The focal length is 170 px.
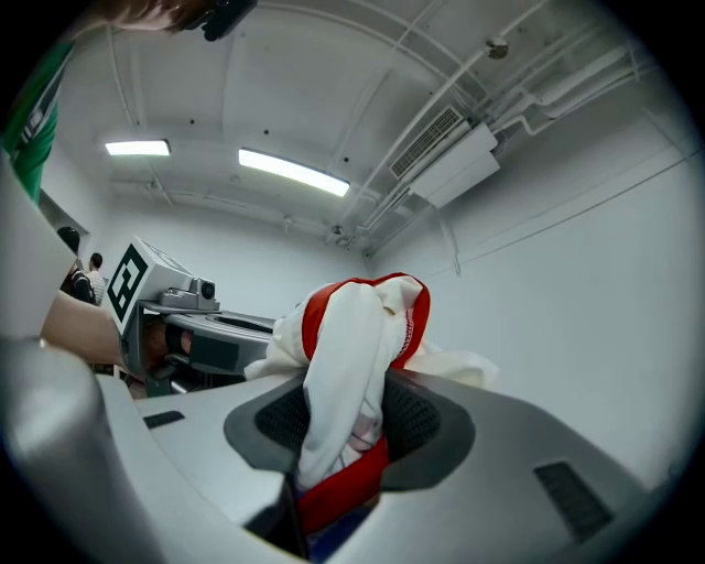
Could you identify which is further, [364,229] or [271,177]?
[364,229]

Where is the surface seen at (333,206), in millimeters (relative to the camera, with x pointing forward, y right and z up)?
(2561, -293, 1309)

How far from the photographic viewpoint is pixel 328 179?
5.064ft

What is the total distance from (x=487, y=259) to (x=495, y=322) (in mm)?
614

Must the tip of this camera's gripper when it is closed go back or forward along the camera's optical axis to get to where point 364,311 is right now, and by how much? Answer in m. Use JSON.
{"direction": "back", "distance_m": 0.019}

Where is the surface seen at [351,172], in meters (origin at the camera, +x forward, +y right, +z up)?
(2.025, 0.012, 1.568)

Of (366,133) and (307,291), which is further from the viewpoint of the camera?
(307,291)

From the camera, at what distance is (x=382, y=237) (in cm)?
300.1

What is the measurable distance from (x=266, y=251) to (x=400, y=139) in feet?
7.94

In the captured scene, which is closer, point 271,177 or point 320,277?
point 271,177

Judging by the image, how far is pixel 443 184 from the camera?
4.825ft

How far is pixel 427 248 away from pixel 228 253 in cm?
299.6

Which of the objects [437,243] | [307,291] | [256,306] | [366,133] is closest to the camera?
[366,133]

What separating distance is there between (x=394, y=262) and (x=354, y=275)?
0.83m

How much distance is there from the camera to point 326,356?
77 millimetres

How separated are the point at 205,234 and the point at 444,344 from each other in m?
3.74

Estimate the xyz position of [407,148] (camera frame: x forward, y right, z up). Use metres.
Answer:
(1.288, 0.539, 1.334)

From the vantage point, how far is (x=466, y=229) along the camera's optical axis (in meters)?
1.62

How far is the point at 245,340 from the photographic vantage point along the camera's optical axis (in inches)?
3.73

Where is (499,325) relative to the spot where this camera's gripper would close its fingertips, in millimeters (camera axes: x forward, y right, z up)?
(1042, 1303, -289)

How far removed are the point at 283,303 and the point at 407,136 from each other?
283.5cm

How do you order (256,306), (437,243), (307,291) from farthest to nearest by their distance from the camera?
(307,291) > (256,306) > (437,243)

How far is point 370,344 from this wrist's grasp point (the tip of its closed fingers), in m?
0.04

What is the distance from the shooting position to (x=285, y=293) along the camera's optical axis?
2.56 m

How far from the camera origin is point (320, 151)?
5.675ft

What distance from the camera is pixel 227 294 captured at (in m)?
2.17

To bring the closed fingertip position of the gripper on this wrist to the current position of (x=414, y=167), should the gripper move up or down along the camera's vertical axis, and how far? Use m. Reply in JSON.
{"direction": "up", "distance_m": 1.244}
